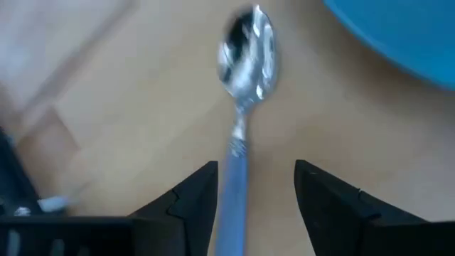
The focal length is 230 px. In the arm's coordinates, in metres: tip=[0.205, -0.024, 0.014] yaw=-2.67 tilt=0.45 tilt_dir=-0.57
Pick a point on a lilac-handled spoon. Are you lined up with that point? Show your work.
Lilac-handled spoon: at (241, 143)
Going straight down, the gripper lands at: (258, 163)
Offset right in the picture ≈ -0.011 m
Offset up in the picture ≈ 0.012 m
Picture right, in the arm's axes = (cos(yaw), sin(yaw)) = (cos(-2.67), sin(-2.67)) = (-0.891, -0.454)
Picture up, in the arm's axes = (-sin(yaw), cos(yaw)) = (0.454, -0.891)
Move = offset right × picture right + offset up × picture up = -0.011 × (-0.891, -0.454) + 0.012 × (0.454, -0.891) = (0.015, -0.006) m
Target = tip + move = (0.205, -0.024) + (0.015, -0.006) = (0.220, -0.030) m
Distance to move = √(0.015² + (-0.006)²) = 0.016 m
Lined up (within 0.02 m)? 0.016 < 0.02, so yes
